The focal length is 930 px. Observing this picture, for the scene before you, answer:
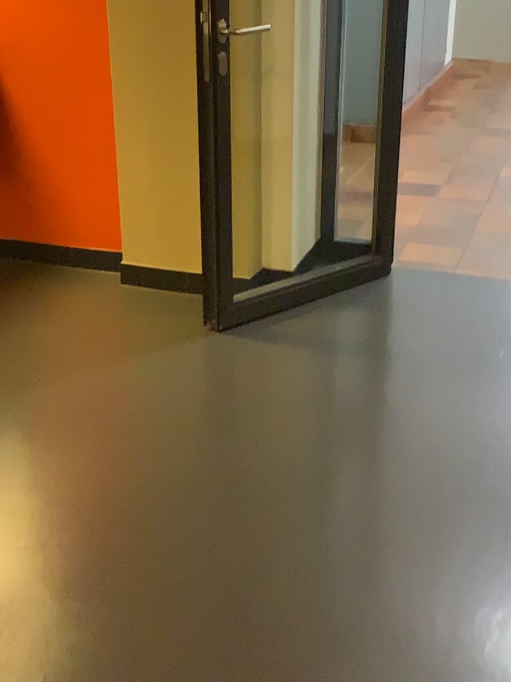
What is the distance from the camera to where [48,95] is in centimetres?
365

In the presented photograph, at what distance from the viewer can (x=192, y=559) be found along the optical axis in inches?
85.5

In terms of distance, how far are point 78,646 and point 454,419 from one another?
1321mm

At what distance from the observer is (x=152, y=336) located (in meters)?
3.29

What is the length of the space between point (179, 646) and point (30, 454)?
0.86 metres

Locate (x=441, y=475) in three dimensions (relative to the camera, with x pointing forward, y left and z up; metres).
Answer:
(2.50, -0.49, -0.35)

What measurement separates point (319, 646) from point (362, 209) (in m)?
3.05

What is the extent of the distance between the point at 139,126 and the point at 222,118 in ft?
1.89

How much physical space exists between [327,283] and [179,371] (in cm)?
88

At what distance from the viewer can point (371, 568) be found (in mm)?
2151

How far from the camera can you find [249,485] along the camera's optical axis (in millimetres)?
2451

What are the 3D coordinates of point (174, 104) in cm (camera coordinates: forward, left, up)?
(333, 29, 86)

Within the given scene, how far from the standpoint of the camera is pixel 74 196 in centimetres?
381

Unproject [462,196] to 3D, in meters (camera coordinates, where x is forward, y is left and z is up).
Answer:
(4.83, -1.08, 0.75)

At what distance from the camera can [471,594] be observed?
2.08 meters

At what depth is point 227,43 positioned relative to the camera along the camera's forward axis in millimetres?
2971

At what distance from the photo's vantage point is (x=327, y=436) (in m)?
2.67
